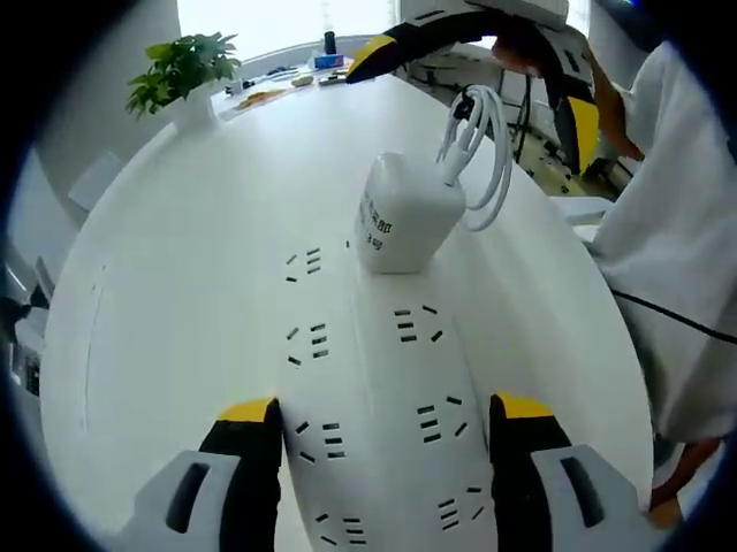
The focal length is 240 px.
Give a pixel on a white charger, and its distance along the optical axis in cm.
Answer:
(403, 219), 9.1 cm

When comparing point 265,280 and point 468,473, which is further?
point 265,280

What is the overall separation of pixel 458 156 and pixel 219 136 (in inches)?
19.67

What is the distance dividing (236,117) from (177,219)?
37.4 centimetres

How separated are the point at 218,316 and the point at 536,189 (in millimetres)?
320

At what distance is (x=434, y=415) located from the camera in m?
0.092

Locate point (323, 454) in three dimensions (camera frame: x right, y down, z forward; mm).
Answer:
(-23, 69, 82)

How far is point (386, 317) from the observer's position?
11.2 cm

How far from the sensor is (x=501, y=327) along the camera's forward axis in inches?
5.42

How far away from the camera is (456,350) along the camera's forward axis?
109mm

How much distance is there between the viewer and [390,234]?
0.098 metres

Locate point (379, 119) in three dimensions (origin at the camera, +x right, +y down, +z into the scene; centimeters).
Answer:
(0.1, -24.7, 29.6)

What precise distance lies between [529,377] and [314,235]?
178mm

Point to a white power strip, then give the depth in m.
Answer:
(380, 391), 0.095 m

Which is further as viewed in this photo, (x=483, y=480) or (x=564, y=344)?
(x=564, y=344)

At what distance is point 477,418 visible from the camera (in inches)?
3.67

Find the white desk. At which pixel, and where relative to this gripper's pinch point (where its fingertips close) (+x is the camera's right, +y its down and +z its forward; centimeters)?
(196,231), offset (-18.3, -10.7, 6.9)

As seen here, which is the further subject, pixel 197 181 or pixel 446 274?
pixel 197 181

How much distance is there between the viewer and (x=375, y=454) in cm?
8.1

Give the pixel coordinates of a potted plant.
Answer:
(177,69)

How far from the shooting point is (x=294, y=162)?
0.781 ft
